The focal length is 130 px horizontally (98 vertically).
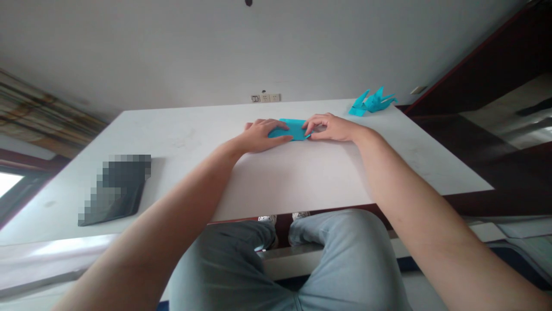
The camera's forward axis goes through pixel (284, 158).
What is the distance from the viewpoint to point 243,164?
0.974 feet

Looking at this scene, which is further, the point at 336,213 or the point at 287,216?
the point at 287,216

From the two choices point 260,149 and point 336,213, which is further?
point 336,213

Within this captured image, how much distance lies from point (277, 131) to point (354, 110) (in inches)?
10.06

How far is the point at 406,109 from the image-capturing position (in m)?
1.355

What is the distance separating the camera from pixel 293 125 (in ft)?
1.246

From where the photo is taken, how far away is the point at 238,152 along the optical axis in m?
0.263

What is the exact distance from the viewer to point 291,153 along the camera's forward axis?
32.1cm

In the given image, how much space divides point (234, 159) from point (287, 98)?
1136 mm

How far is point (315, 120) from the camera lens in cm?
32.4

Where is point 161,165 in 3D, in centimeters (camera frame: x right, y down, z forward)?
(-27.3, 2.2, 29.7)

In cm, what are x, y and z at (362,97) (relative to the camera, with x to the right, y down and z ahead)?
(22.8, -23.3, 38.9)

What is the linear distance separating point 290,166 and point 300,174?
0.108 ft

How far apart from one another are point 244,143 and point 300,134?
0.505 ft

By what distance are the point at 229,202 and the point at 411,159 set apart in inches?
16.58

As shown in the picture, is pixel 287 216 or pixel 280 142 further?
pixel 287 216

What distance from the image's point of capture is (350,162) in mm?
308

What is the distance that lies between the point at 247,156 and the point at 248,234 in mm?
468

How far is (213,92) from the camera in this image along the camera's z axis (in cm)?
109.6

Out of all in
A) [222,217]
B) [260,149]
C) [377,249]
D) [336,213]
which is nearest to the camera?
[222,217]

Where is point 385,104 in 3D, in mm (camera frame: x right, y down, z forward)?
(316, -221, 419)

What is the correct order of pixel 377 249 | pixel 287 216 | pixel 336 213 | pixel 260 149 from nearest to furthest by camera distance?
pixel 260 149 < pixel 377 249 < pixel 336 213 < pixel 287 216

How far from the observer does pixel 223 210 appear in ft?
0.781
